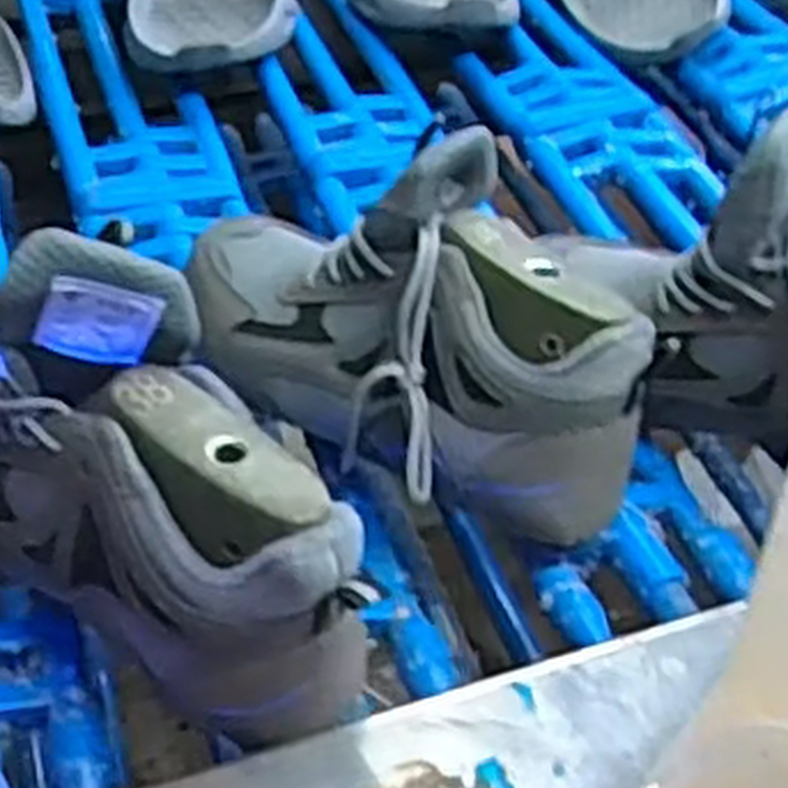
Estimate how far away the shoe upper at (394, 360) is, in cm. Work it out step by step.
Endpoints: (272, 218), (554, 544)
Real size ≈ 19.7 cm
Size in the image = sqrt((554 - 272)^2 + (544 - 218)^2) = 431 px
Focal length ≈ 1290 px
Distance = focal length * real size / size in the image = 1290 * 19.7 / 431 = 59.0 cm
